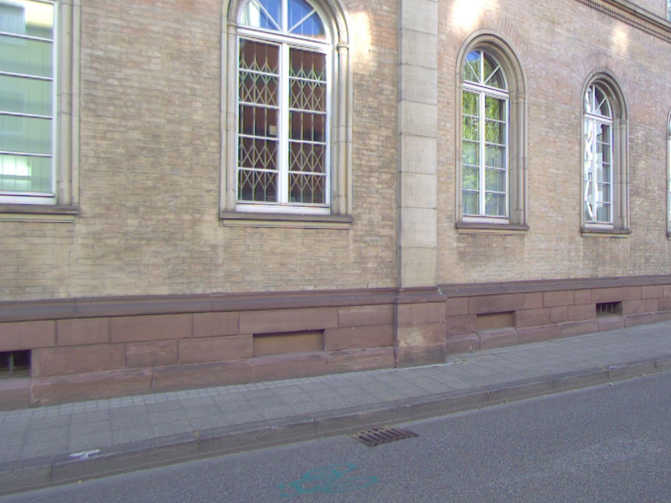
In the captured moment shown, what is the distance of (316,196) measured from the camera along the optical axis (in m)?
6.93

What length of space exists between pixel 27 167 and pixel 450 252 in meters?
5.16

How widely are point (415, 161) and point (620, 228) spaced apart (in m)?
5.27

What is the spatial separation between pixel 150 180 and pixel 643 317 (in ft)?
30.1

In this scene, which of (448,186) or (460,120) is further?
(460,120)

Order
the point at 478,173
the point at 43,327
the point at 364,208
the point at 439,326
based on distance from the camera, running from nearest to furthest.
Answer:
the point at 43,327 → the point at 364,208 → the point at 439,326 → the point at 478,173

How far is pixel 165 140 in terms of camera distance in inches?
234

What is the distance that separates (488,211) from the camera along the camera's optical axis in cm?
853

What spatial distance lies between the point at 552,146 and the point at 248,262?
5.56 metres

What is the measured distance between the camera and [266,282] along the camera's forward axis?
6.29m

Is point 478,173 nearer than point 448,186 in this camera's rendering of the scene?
No

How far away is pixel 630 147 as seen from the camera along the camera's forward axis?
10.1 metres

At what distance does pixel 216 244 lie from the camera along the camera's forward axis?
20.0 ft

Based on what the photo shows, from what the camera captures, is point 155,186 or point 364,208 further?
point 364,208

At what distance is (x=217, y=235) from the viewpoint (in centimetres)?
613

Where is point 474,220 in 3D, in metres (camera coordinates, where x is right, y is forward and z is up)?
(2.05, 7.88, 0.43)

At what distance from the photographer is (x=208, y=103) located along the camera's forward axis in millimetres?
6069

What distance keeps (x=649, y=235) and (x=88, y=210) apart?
32.7 ft

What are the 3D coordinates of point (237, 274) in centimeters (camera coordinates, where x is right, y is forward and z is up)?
(-106, 622, -24)

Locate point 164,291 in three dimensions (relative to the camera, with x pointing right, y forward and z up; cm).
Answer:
(-177, 599, -40)

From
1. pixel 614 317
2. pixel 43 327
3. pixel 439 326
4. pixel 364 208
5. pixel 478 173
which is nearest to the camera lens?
pixel 43 327

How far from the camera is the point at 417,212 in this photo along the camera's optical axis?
6934 mm

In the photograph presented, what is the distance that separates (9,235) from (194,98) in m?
2.14
